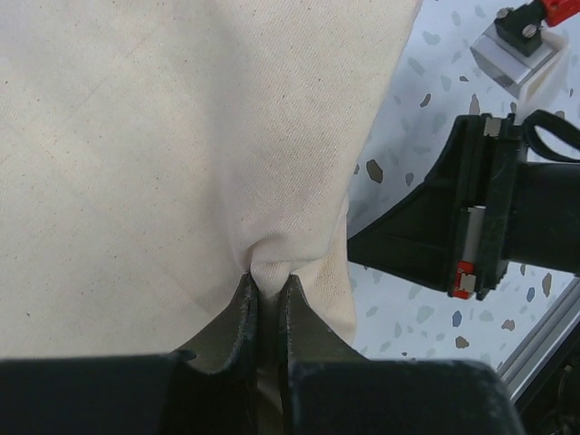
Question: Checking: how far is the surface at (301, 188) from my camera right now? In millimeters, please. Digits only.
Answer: 125

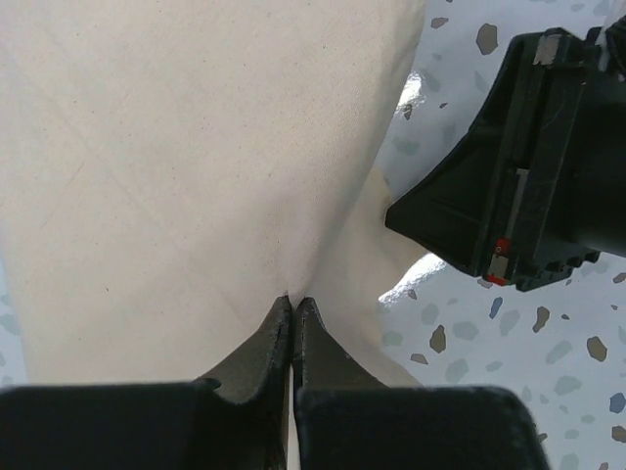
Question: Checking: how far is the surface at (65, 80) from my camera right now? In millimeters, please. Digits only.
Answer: 190

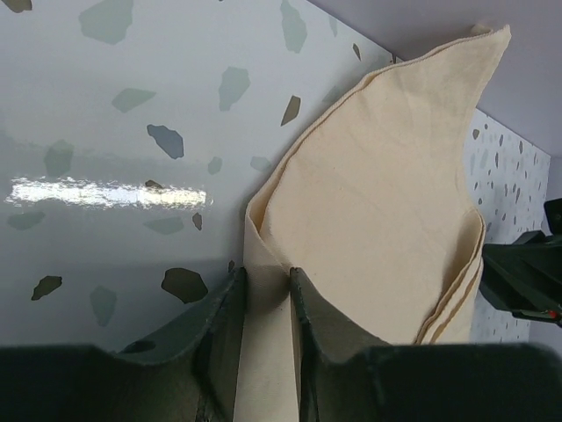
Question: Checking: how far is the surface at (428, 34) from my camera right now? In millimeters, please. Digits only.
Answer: 200

